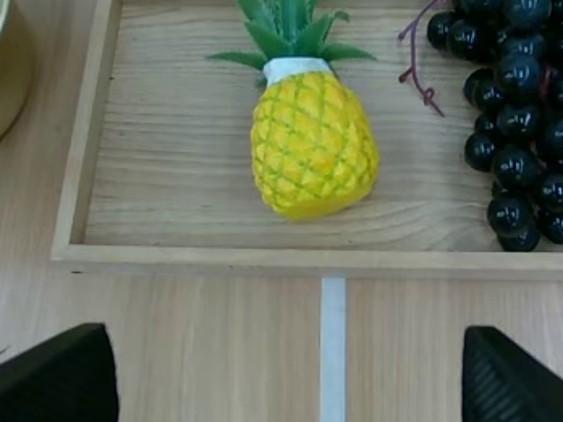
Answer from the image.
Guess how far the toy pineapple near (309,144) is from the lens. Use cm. 26.5 cm
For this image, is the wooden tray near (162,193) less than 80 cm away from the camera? Yes
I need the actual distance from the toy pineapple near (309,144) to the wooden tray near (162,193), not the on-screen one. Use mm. 98 mm
